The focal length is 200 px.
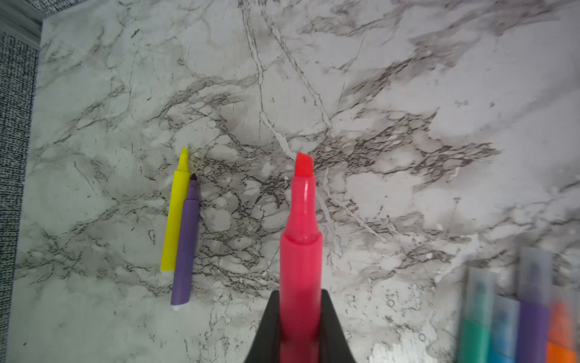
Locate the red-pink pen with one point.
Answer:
(300,251)

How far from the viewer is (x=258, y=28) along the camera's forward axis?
0.233 meters

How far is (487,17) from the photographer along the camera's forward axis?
18.3cm

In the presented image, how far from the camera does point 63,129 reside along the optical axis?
275 mm

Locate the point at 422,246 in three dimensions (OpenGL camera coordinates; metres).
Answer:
(0.104, -0.048, -0.167)

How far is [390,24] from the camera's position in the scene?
20.1 centimetres

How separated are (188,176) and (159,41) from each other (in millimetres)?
183

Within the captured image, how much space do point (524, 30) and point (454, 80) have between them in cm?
6.9

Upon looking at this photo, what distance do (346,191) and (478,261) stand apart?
0.368 ft

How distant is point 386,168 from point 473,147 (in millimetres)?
71

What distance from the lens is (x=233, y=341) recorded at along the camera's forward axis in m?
0.187

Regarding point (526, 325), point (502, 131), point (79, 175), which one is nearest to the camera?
point (526, 325)

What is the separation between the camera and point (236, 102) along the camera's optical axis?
0.736 feet

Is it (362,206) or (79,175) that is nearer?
(362,206)

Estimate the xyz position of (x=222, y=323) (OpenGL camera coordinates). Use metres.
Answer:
(-0.070, -0.123, -0.192)

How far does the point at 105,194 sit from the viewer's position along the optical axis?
244 millimetres

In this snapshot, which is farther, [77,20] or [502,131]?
[77,20]

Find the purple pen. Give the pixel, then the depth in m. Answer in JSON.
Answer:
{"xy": [185, 248], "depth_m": 0.198}

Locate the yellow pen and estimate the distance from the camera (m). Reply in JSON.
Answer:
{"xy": [175, 214], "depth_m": 0.205}

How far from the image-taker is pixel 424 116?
182 millimetres
